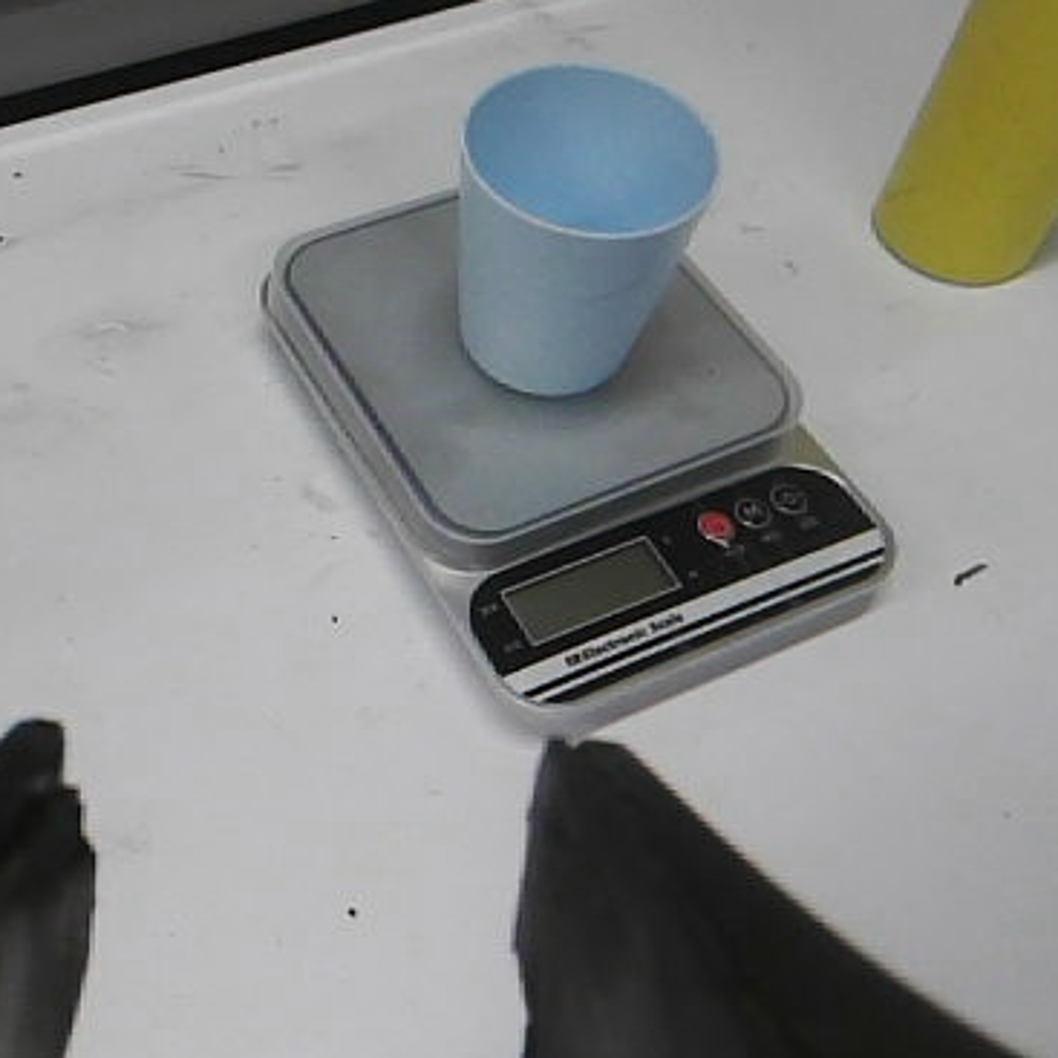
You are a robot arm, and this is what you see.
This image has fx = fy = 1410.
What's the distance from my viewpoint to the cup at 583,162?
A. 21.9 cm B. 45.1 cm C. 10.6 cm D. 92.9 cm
B
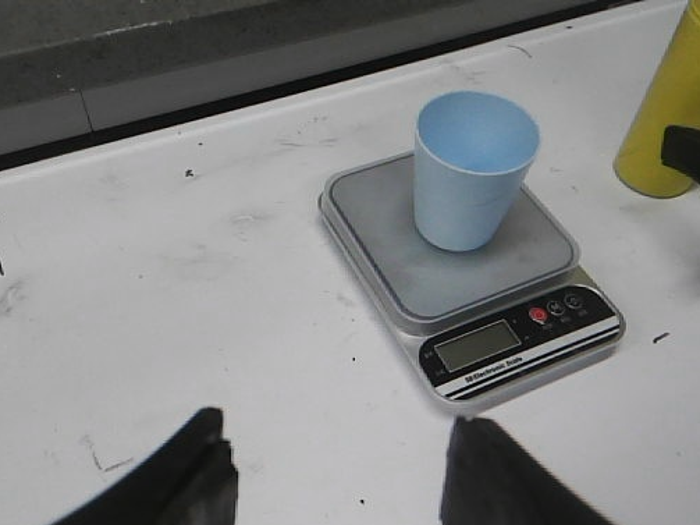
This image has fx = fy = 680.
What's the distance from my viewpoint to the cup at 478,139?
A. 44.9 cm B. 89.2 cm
A
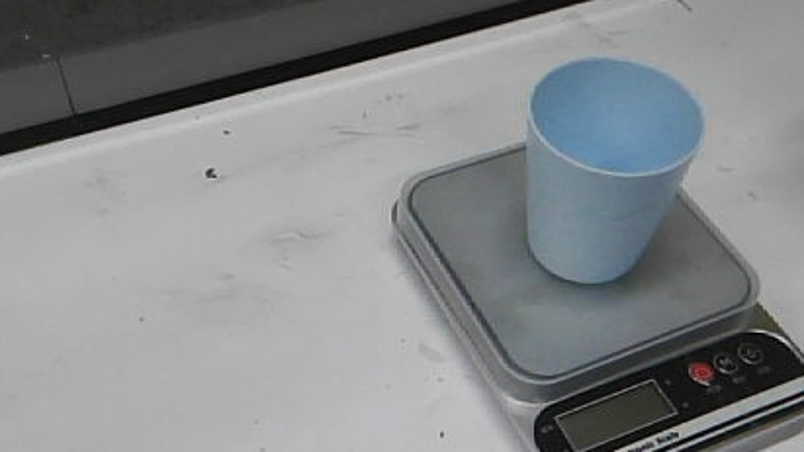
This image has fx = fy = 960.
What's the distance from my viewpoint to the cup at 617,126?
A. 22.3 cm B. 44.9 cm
B
